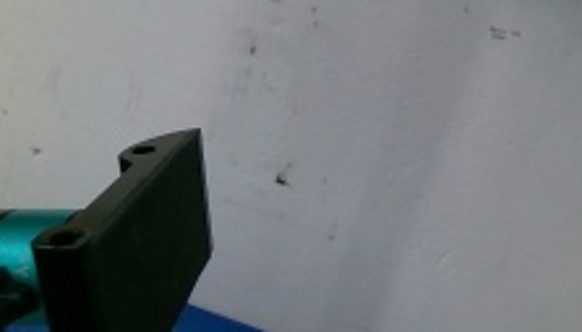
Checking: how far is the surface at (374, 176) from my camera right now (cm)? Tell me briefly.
Looks like 31.4 cm.
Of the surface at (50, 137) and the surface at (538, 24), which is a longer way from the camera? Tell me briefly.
The surface at (50, 137) sits farther back.
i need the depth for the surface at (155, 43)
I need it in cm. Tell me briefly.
Approximately 34.8 cm.
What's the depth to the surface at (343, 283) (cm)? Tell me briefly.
It's about 32.0 cm away.
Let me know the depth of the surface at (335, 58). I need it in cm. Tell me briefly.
Its depth is about 31.8 cm.
